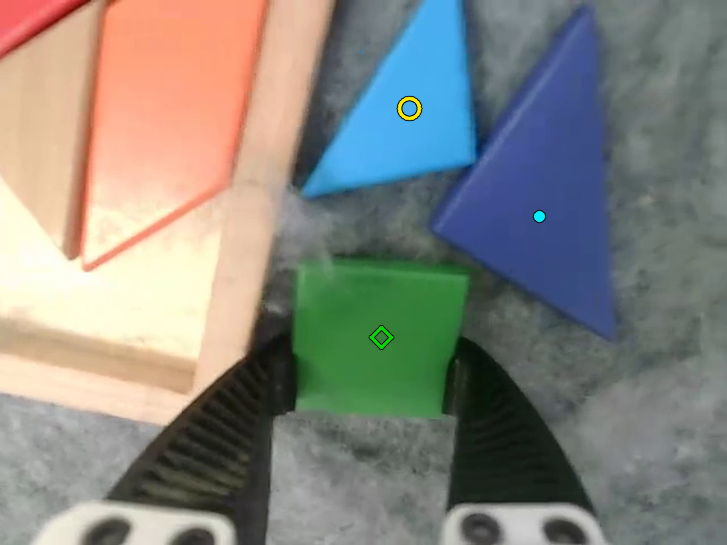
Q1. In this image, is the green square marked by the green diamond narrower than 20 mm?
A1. No.

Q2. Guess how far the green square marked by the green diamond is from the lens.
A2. 110 mm.

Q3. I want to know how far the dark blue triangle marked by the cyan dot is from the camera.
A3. 100 mm.

